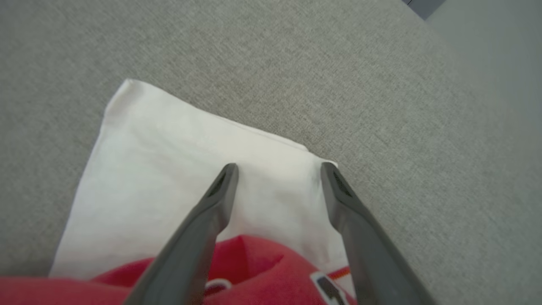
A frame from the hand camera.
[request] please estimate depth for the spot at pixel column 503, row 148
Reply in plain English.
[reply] The distance from the camera to the spot at pixel column 503, row 148 is 0.147 meters.
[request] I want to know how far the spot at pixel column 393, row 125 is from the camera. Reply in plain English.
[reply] Looking through the camera, the spot at pixel column 393, row 125 is about 0.130 meters away.
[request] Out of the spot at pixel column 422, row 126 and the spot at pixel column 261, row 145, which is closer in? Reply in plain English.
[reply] For the spot at pixel column 422, row 126 versus the spot at pixel column 261, row 145, closer to the camera is the spot at pixel column 261, row 145.
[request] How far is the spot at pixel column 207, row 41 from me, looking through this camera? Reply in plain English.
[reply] The camera is separated from the spot at pixel column 207, row 41 by 0.121 meters.
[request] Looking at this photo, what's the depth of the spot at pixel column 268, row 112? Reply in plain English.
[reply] The scene depth at the spot at pixel column 268, row 112 is 0.118 meters.
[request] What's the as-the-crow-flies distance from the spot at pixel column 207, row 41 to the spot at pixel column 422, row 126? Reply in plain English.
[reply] The distance of the spot at pixel column 207, row 41 from the spot at pixel column 422, row 126 is about 0.144 meters.
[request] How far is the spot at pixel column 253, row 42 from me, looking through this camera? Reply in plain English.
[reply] The spot at pixel column 253, row 42 appears at a camera distance of 0.125 meters.
